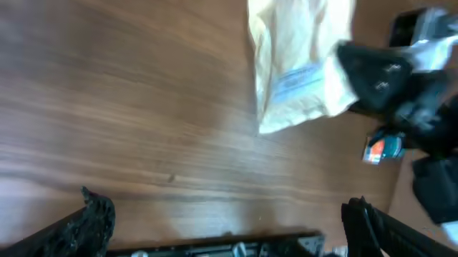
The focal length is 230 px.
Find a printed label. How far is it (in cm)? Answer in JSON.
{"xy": [291, 86], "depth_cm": 28.0}
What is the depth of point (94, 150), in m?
0.339
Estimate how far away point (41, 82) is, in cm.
29.6
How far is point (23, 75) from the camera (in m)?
0.287
